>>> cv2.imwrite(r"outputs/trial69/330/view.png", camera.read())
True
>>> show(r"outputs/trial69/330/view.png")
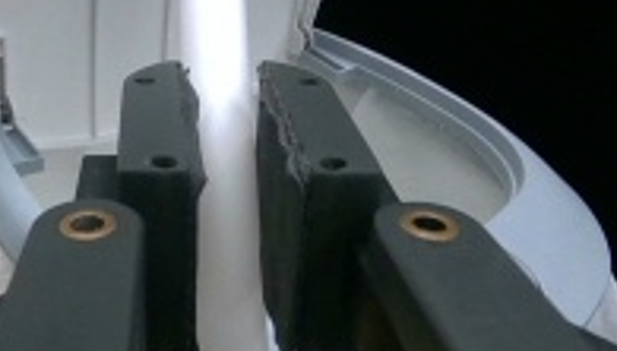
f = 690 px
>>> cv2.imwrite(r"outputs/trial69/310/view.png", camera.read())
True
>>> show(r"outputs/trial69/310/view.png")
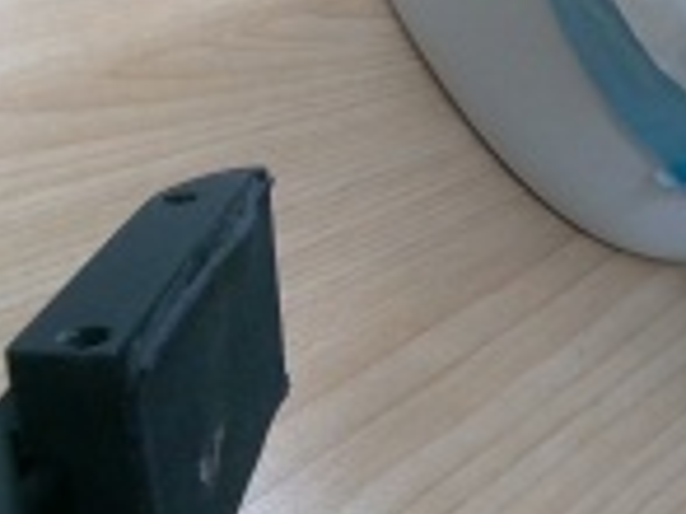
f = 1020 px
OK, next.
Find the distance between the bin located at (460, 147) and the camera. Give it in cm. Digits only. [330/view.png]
28.3

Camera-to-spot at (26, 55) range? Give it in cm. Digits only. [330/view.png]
21.9

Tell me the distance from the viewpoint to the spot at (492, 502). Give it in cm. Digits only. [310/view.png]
21.2

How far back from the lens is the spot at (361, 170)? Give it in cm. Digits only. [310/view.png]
26.5

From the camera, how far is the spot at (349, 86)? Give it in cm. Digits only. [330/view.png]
30.9

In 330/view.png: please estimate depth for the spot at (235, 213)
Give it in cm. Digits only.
10.2

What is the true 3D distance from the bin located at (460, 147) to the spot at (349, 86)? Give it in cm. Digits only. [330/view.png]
5.6

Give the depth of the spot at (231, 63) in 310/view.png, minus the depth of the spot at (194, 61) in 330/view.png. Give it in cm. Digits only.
16.3

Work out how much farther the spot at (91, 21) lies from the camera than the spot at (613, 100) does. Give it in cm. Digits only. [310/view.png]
5.4

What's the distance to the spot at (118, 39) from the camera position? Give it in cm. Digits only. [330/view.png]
24.5

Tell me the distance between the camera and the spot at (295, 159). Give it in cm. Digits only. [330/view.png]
8.8

